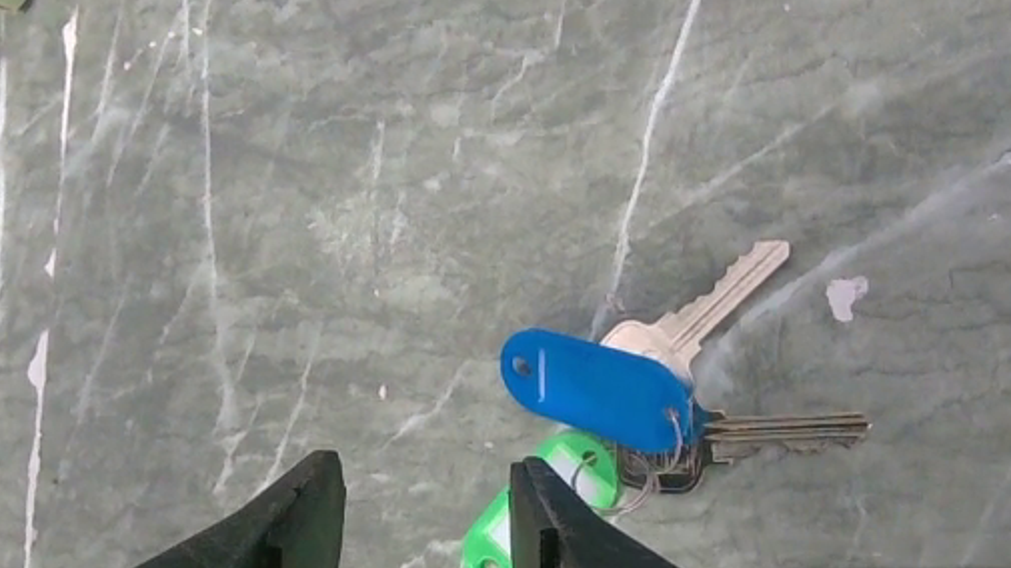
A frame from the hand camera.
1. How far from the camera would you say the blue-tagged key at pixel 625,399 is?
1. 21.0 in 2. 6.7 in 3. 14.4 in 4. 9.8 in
2
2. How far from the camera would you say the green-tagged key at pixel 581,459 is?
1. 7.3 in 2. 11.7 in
1
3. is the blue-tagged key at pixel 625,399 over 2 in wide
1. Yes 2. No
2
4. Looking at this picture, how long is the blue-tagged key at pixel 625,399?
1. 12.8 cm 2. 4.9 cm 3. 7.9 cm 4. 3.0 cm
2
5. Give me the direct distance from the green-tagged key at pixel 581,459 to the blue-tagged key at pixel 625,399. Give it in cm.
2.1 cm
